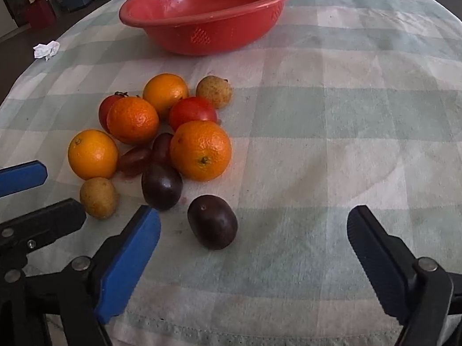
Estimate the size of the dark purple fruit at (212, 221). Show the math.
Actual span: about 3.0 cm
Endpoints: (196, 197), (228, 244)
Span in the image = sqrt((228 - 196)^2 + (244 - 197)^2) = 57 px
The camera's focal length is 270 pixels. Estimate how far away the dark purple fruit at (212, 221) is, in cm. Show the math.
Distance = focal length * actual span / span in the image = 270 * 3.0 / 57 = 14.2 cm
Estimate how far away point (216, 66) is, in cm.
25.1
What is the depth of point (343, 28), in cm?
27.3
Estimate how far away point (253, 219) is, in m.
0.153
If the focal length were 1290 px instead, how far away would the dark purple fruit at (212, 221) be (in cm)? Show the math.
Distance = focal length * actual span / span in the image = 1290 * 3.0 / 57 = 67.9 cm
